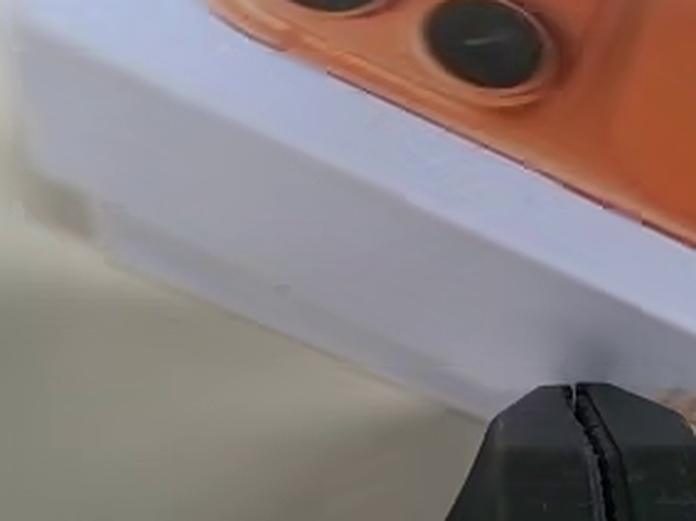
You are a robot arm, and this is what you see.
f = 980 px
<question>Could you work out the distance between the surface at (136,97) and the surface at (414,92) in mm?</question>
<answer>About 25 millimetres</answer>
<question>What's the front-to-back distance from the surface at (672,443) to the surface at (225,202), relative to the camera in mm?</question>
<answer>About 26 millimetres</answer>
<question>how far between the surface at (525,433) and the surface at (225,165)
In mm, please.</question>
<answer>About 38 millimetres</answer>
<question>Let me know the depth of the surface at (229,369). In mm, please.</question>
<answer>About 125 millimetres</answer>
<question>What distance is there between the surface at (225,202) and the surface at (229,369) in mm?</question>
<answer>About 33 millimetres</answer>
<question>Checking: how far is the surface at (525,433) from my camera right now in mm?</question>
<answer>About 76 millimetres</answer>
<question>i need the depth for the surface at (225,165)
In mm, please.</question>
<answer>About 94 millimetres</answer>
